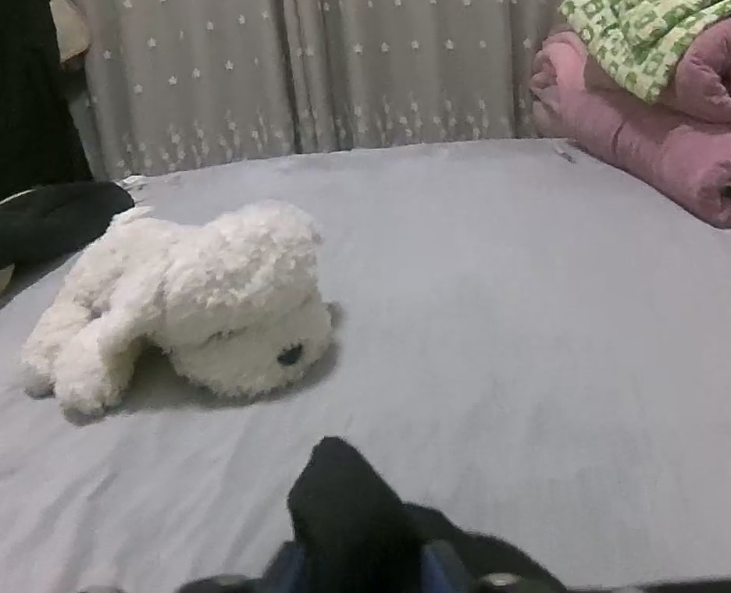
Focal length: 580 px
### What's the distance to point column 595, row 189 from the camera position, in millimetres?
845 millimetres.

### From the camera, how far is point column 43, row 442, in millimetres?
354 millimetres.

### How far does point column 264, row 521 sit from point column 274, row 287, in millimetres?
155 millimetres.

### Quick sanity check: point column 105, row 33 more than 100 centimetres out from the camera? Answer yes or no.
Yes.

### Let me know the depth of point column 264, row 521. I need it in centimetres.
27.3 centimetres.

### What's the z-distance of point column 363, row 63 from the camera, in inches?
82.6 inches.

